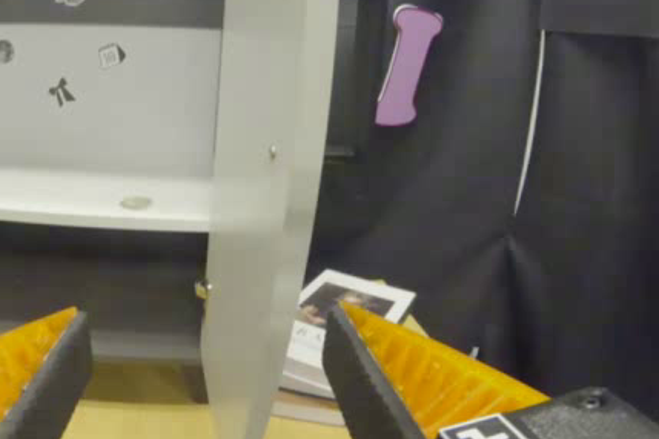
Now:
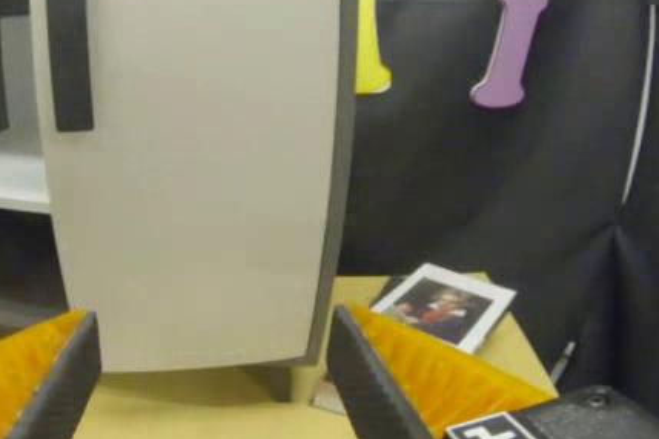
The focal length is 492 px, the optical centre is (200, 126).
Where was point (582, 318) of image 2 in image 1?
[483, 320]
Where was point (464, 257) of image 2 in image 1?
[365, 263]
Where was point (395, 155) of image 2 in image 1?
hidden
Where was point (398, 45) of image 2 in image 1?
hidden
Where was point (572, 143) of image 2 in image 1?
[464, 157]
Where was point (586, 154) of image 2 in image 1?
[478, 167]
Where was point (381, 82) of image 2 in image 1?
hidden
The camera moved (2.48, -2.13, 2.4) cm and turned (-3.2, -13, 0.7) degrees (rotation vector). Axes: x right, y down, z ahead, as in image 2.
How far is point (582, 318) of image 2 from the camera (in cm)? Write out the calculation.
Match in image 1: (483, 320)
Lens distortion: too large to triangulate
Depth ≈ 93.7 cm
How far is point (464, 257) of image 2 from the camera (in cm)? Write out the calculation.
Match in image 1: (365, 263)
Lens distortion: too large to triangulate
Depth ≈ 100.5 cm
